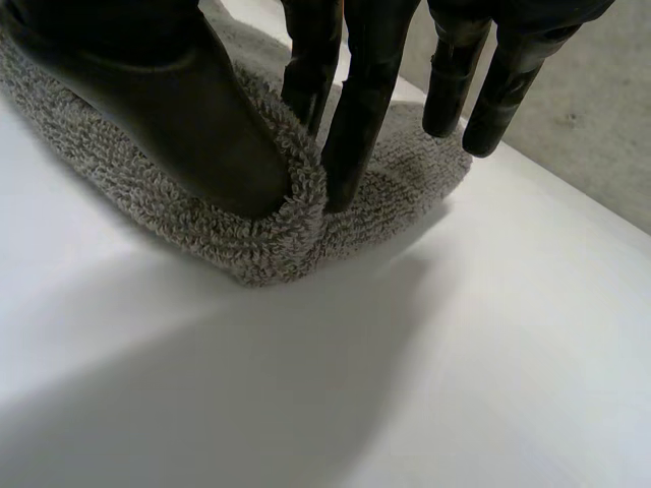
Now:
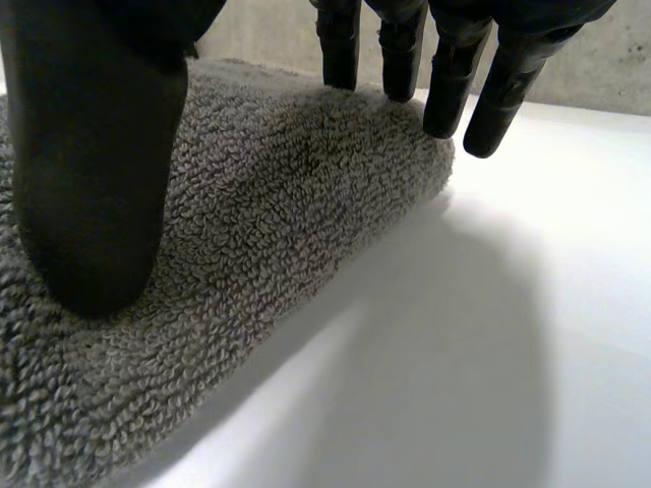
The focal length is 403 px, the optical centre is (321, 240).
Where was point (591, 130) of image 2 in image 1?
[499, 163]
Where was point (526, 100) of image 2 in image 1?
hidden
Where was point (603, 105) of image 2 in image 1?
[530, 153]
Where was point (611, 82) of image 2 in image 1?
[543, 137]
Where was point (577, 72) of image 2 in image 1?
[522, 116]
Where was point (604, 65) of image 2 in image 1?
[544, 120]
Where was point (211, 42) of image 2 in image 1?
out of view
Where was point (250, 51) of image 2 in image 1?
out of view
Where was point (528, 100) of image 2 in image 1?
hidden
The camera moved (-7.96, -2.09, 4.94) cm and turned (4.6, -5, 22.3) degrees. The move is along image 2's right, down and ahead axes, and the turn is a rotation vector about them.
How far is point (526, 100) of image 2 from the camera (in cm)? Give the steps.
In image 1: hidden, so can't triangulate
Depth ~ 57.9 cm
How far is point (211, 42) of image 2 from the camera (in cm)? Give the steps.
In image 1: out of view, so can't triangulate
Depth ~ 84.6 cm
